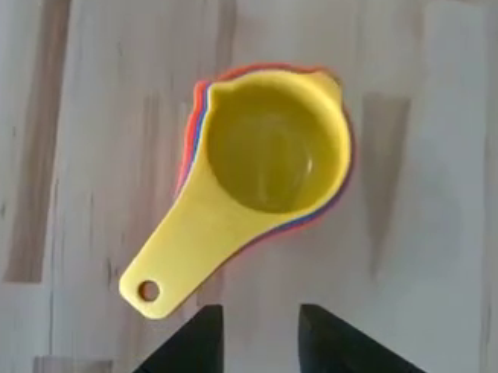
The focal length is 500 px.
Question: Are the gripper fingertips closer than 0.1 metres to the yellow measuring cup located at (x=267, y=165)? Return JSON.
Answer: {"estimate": false}

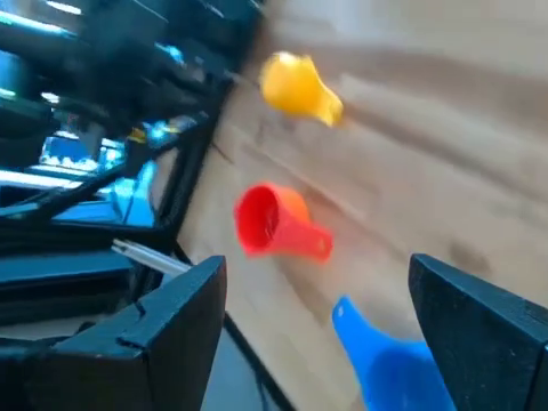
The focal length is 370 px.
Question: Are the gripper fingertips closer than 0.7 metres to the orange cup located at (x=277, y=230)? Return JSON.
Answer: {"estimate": true}

